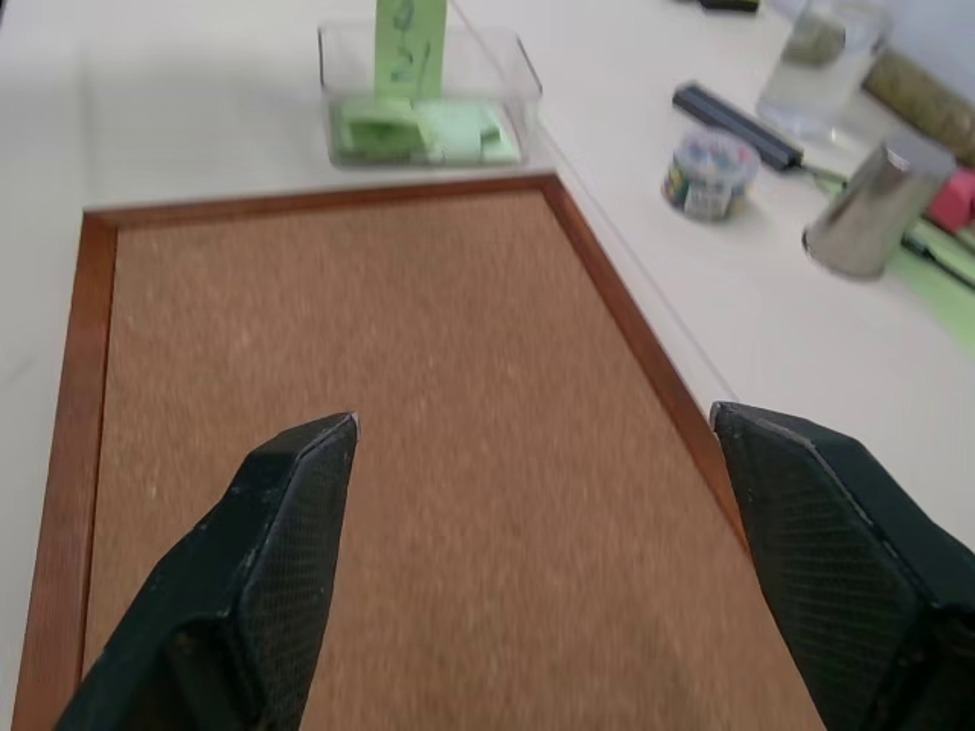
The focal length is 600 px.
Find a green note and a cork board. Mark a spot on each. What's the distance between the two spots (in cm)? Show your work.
Green note: at (412, 26), depth ≈ 42.1 cm
Cork board: at (546, 570), depth ≈ 24.4 cm
Gap in the image plane ≈ 33.1 cm
Depth gap = 42.1 - 24.4 = 17.7 cm
Distance = sqrt(gap in the image plane^2 + depth gap^2) = sqrt(33.1^2 + 17.7^2) = 37.5 cm
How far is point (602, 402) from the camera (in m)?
0.302
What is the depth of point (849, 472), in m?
0.071
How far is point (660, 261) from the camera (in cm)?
39.9
